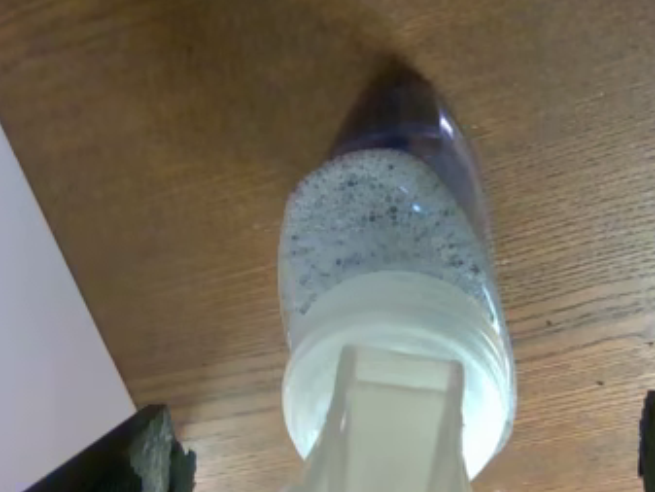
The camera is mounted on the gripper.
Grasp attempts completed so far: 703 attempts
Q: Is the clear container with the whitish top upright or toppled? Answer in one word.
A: Upright
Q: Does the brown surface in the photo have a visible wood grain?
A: Yes, the brown surface shows a wood grain.
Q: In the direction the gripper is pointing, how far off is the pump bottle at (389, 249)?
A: ~1.4 inches
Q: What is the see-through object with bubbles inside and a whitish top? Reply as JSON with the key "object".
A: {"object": "pump bottle"}
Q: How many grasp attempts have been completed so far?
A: So far, 703 grasp attempts have been completed.
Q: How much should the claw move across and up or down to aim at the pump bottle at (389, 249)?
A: 0.0 inches to the right and 0.5 inches up
